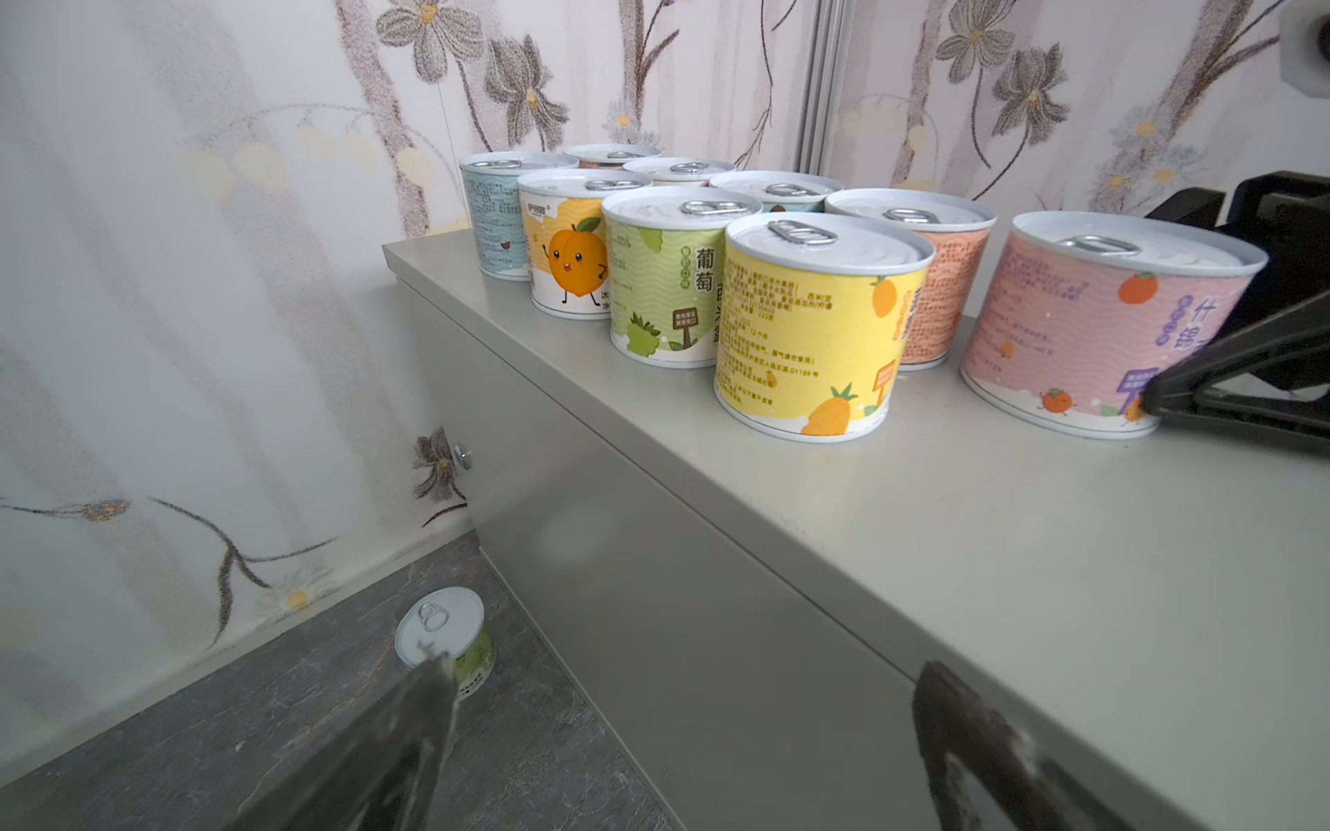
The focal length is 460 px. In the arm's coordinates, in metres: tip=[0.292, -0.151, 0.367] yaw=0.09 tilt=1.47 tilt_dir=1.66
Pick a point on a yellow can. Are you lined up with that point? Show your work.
Yellow can: pixel (812, 324)
Spot straight below the gripper: (676, 706)
Gap right in the picture ≈ 0.045 m
Gap up in the picture ≈ 0.090 m
Picture right, in the arm's axes = (cos(yaw), sin(yaw)) = (cos(0.09), sin(0.09)) = (0.996, 0.090)
Picture up, in the arm's axes = (-sin(yaw), cos(yaw)) = (-0.090, 0.996)
Move = gap right × picture right + gap up × picture up = 0.045 × (0.996, 0.090) + 0.090 × (-0.090, 0.996) = (0.037, 0.094) m
Target = tip + move = (0.292, -0.151) + (0.037, 0.094) = (0.329, -0.057) m
Distance to move = √(0.037² + 0.094²) = 0.101 m
Lined up (within 0.02 m)? 0.101 ≥ 0.02, so no
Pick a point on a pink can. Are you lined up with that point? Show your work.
Pink can: pixel (1102, 317)
Spot straight below the gripper: (676, 706)
Gap right in the picture ≈ 0.144 m
Gap up in the picture ≈ 0.094 m
Picture right, in the arm's axes = (cos(yaw), sin(yaw)) = (cos(0.09), sin(0.09)) = (0.996, 0.090)
Picture up, in the arm's axes = (-sin(yaw), cos(yaw)) = (-0.090, 0.996)
Move = gap right × picture right + gap up × picture up = 0.144 × (0.996, 0.090) + 0.094 × (-0.090, 0.996) = (0.135, 0.107) m
Target = tip + move = (0.292, -0.151) + (0.135, 0.107) = (0.427, -0.044) m
Distance to move = √(0.135² + 0.107²) = 0.172 m
Lined up (within 0.02 m)? 0.172 ≥ 0.02, so no
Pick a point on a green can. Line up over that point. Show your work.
Green can: pixel (445, 641)
Spot straight below the gripper: (676, 706)
Gap right in the picture ≈ -0.207 m
Gap up in the picture ≈ 0.196 m
Picture right, in the arm's axes = (cos(yaw), sin(yaw)) = (cos(0.09), sin(0.09)) = (0.996, 0.090)
Picture up, in the arm's axes = (-sin(yaw), cos(yaw)) = (-0.090, 0.996)
Move = gap right × picture right + gap up × picture up = -0.207 × (0.996, 0.090) + 0.196 × (-0.090, 0.996) = (-0.224, 0.177) m
Target = tip + move = (0.292, -0.151) + (-0.224, 0.177) = (0.068, 0.026) m
Distance to move = √((-0.224)² + 0.177²) = 0.285 m
Lined up to begin with (within 0.02 m)? 0.285 ≥ 0.02, so no
